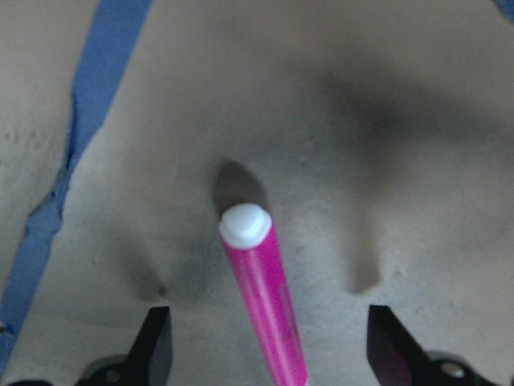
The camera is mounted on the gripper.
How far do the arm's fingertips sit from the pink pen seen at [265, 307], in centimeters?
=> 3.6
